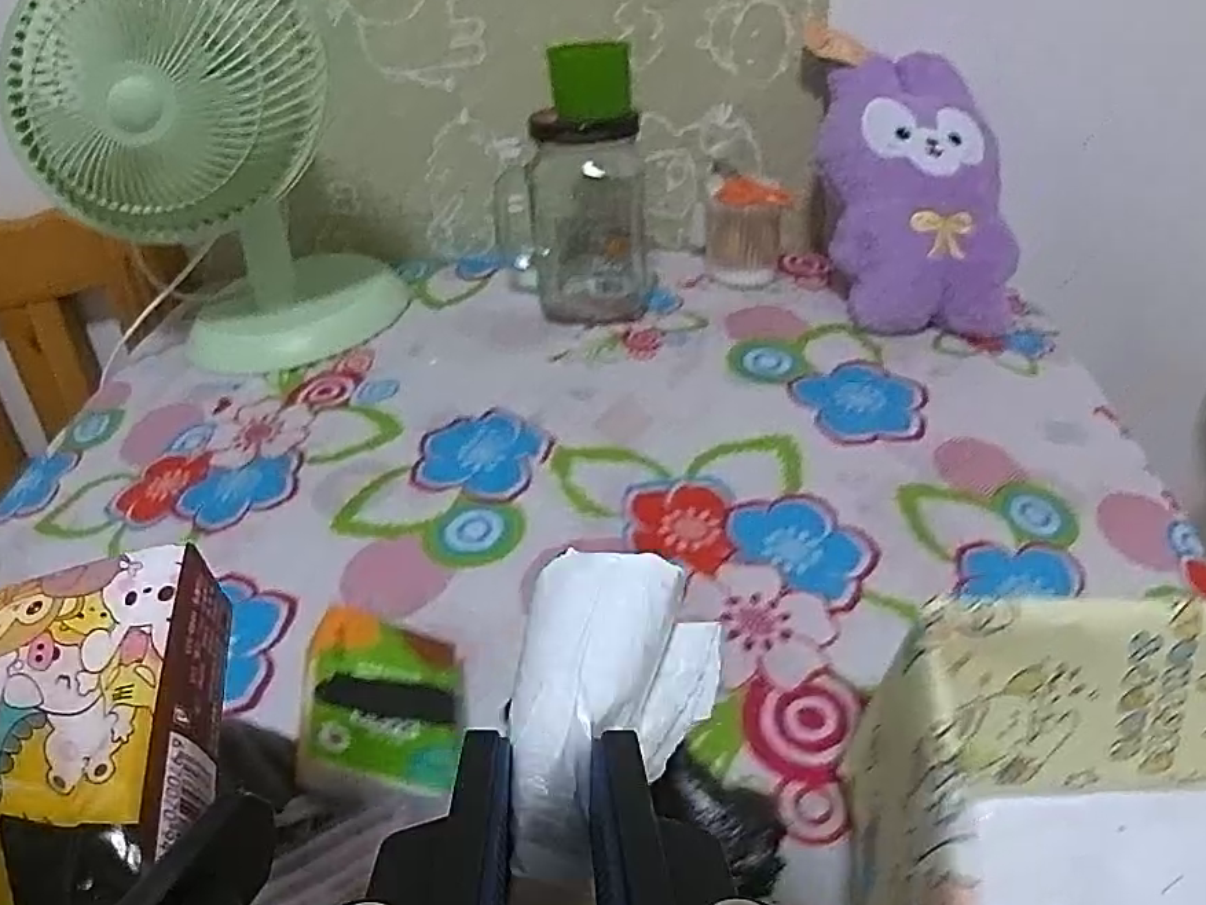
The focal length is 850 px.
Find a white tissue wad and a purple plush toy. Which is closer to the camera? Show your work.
White tissue wad: pixel (608, 660), depth ≈ 13.3 cm
Purple plush toy: pixel (922, 245), depth ≈ 49.1 cm
Compare the depths: 13.3 < 49.1
Closer: white tissue wad
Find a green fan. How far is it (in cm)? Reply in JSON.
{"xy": [165, 65], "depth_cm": 37.7}
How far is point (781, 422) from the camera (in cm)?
45.5
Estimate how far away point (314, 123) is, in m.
0.438
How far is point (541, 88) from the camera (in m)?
0.586
